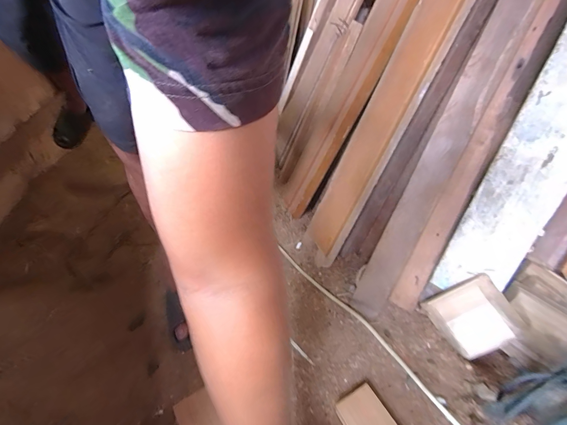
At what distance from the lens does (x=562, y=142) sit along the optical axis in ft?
1.677

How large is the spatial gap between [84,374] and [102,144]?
1.049 m

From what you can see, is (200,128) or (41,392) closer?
(200,128)

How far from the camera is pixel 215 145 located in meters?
0.158

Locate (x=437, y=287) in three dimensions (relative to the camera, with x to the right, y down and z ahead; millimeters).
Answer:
(355, 174, 681)

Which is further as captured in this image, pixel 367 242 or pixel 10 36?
pixel 367 242

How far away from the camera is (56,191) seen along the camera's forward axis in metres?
1.027

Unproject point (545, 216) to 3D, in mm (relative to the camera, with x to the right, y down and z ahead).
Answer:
(481, 7, 541)

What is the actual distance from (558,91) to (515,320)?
43.4 centimetres

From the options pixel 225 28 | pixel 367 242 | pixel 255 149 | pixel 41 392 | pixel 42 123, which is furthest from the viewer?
pixel 42 123

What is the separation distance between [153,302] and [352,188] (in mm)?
600

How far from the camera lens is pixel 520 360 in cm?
60.2

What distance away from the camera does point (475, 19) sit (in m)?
0.628

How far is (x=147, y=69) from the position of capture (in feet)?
0.463

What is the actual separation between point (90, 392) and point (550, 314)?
37.37 inches

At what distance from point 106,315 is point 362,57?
3.333ft

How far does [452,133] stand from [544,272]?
419 mm

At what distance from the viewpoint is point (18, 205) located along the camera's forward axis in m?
0.912

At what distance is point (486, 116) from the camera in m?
0.613

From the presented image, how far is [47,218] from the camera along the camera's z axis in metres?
0.939

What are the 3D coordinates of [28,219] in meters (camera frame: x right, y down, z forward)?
(-0.775, 0.022, 0.896)

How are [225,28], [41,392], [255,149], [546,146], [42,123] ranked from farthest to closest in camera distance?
1. [42,123]
2. [41,392]
3. [546,146]
4. [255,149]
5. [225,28]

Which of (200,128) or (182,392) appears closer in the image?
(200,128)
